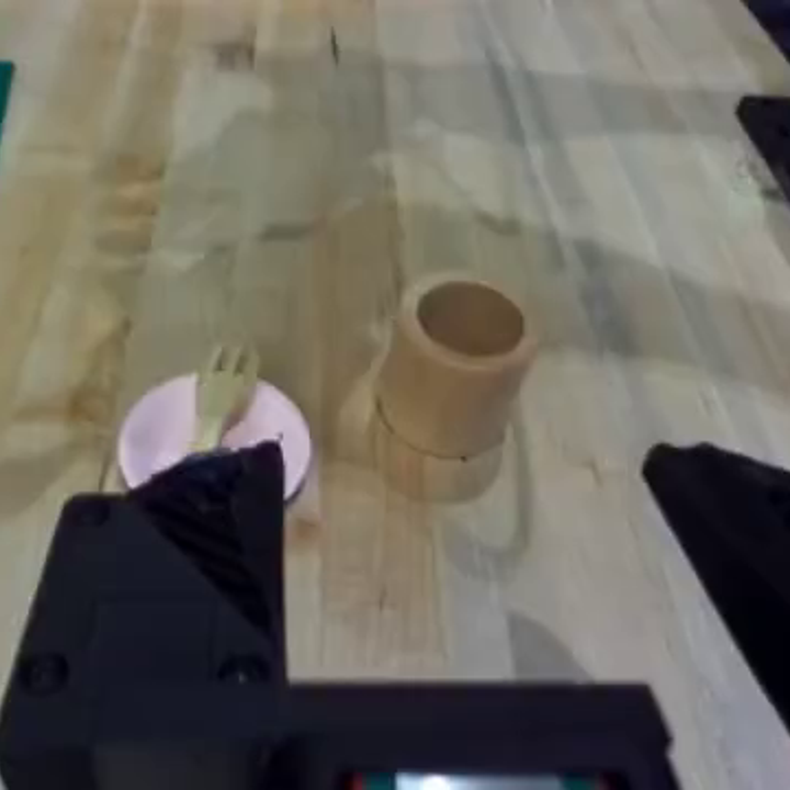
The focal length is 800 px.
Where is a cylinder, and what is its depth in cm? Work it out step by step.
Location: (464, 328)
Edge pixels: (422, 450), (484, 283)
Apparent size = sqrt((484 - 422)**2 + (450 - 283)**2) = 178 px
Actual size ~ 7.6 cm
Depth = focal length * actual size / apparent size = 800 * 7.6 / 178 = 34.2 cm
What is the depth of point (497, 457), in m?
0.351
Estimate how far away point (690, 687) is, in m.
0.287
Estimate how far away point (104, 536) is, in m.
0.106
